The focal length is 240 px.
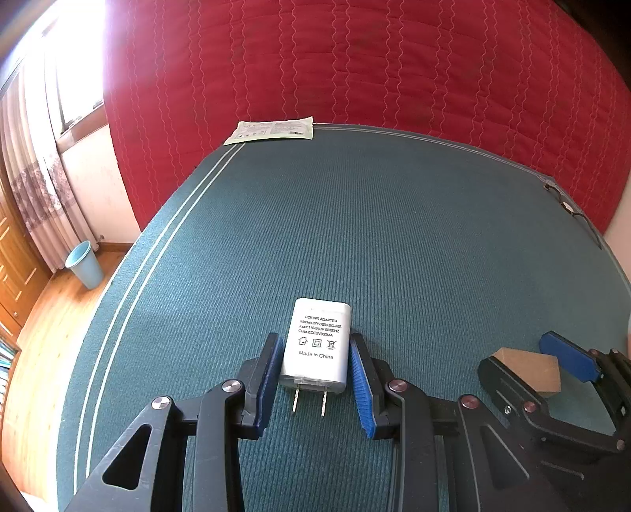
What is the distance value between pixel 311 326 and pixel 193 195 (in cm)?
21.1

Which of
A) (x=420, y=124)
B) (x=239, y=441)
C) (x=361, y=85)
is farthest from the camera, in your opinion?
(x=420, y=124)

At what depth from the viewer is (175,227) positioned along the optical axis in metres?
0.198

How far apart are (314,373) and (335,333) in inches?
0.83

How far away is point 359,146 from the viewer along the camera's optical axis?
12.33 inches

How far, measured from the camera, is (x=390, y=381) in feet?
0.268

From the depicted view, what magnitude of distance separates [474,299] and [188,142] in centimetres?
60.4

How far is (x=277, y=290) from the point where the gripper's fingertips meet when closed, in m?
0.043

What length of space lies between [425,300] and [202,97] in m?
0.551

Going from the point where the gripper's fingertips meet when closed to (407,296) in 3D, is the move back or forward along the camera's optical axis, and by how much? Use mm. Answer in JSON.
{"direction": "forward", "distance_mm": 20}

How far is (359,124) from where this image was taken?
0.405 meters

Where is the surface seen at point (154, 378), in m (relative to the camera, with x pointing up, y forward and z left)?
(-0.059, 0.111, 0.096)

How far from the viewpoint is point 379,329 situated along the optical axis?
0.445 feet

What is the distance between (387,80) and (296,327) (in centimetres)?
47.1

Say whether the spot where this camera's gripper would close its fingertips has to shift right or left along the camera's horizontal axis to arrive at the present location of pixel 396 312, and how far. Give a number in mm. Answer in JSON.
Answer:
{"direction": "right", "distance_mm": 49}

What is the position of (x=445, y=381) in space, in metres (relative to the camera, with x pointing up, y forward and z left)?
(-0.058, 0.113, -0.071)

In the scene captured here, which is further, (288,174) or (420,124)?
(420,124)

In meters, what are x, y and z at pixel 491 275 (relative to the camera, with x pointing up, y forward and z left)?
(0.002, 0.162, -0.142)

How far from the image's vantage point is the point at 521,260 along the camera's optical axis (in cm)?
17.3

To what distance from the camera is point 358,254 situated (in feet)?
0.570

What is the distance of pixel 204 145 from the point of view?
449 mm

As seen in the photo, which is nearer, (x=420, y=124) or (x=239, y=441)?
(x=239, y=441)

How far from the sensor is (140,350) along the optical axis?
121 millimetres

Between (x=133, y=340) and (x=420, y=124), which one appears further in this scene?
(x=420, y=124)

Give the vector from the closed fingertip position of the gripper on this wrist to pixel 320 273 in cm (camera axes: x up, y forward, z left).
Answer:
(3.8, 3.2, -0.2)

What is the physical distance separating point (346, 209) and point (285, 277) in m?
0.091

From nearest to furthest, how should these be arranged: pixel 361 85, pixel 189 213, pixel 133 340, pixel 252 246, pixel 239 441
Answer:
pixel 239 441 → pixel 133 340 → pixel 252 246 → pixel 189 213 → pixel 361 85
